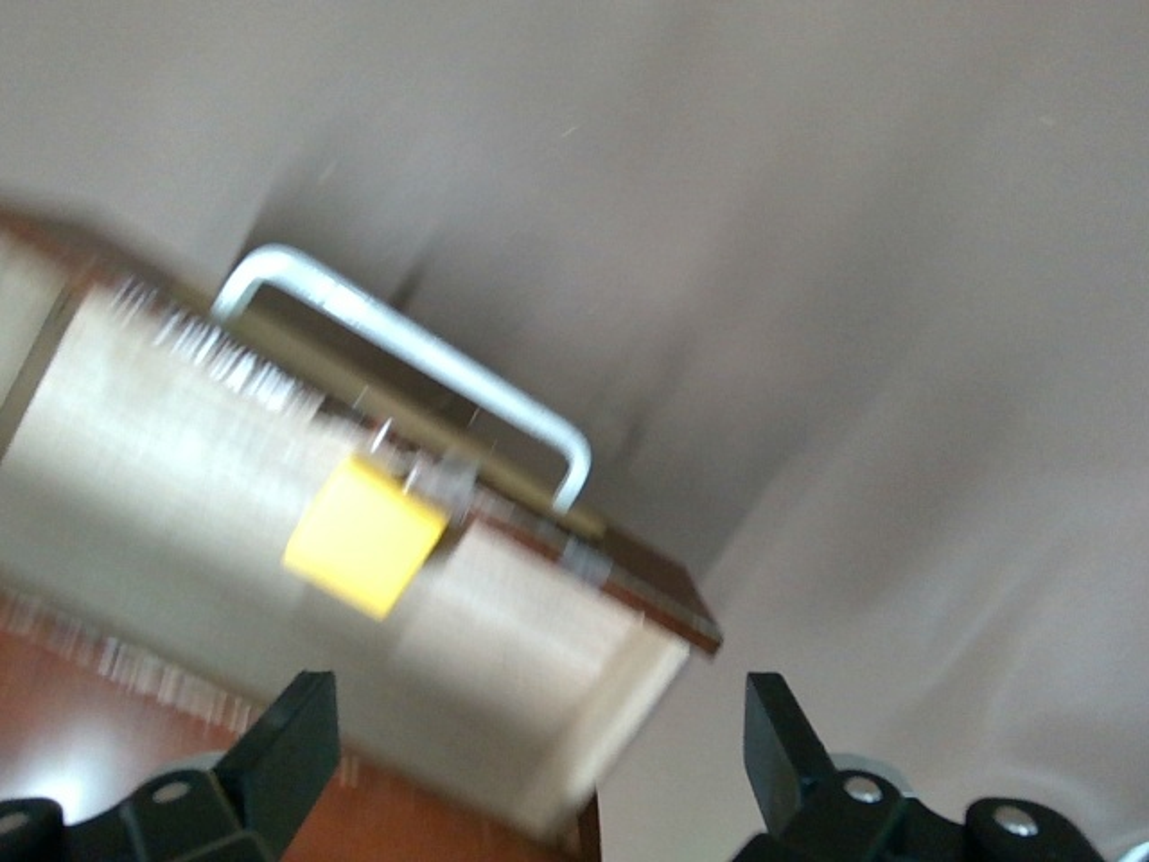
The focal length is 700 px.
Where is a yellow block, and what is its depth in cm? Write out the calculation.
Pixel: (365, 534)
Endpoints: (327, 592), (399, 484)
Apparent size = sqrt((399 - 327)**2 + (592 - 484)**2) = 130 px
Real size ~ 5.6 cm
Depth = focal length * real size / apparent size = 700 * 5.6 / 130 = 30.2 cm
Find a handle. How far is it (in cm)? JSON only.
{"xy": [280, 268], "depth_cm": 28.6}
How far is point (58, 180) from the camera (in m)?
0.40
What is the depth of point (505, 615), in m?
0.35
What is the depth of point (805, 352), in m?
0.45
